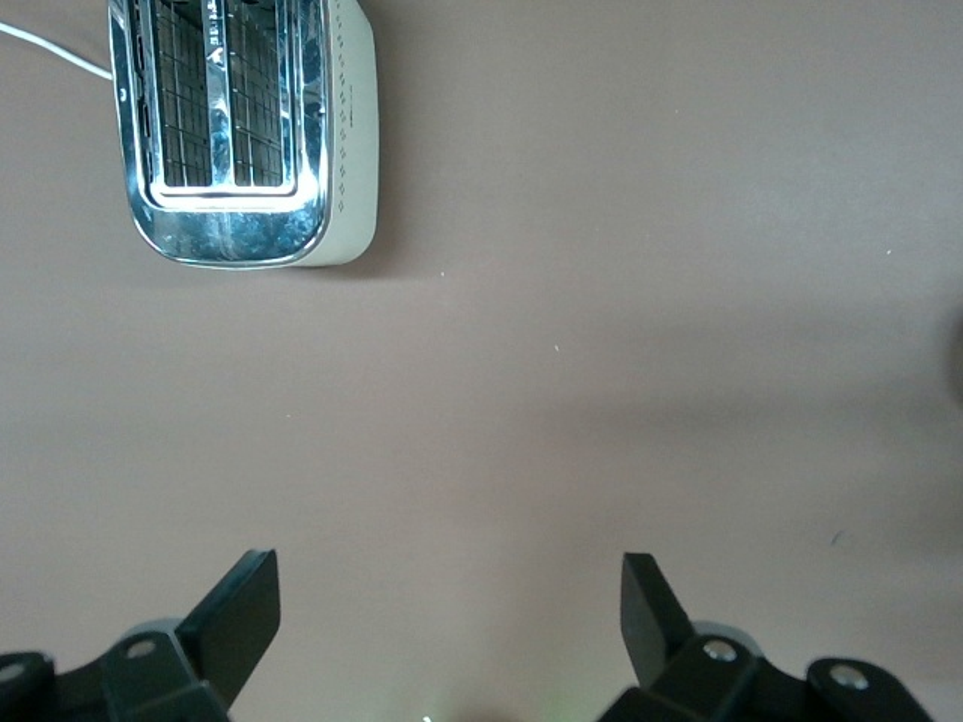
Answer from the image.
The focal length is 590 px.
Going 180 mm along the direction the fingers point: short of the toaster seen at (246, 98) still? Return a boolean. -> true
From the end effector's own viewpoint, up or down to point at the toaster seen at (246, 98)? Use a full sentence. -> To point right at the toaster seen at (246, 98), the image-frame shift for the gripper is up.
Operator question: is the toaster seen at (246, 98) to the gripper's left in this view? Return a boolean. -> true
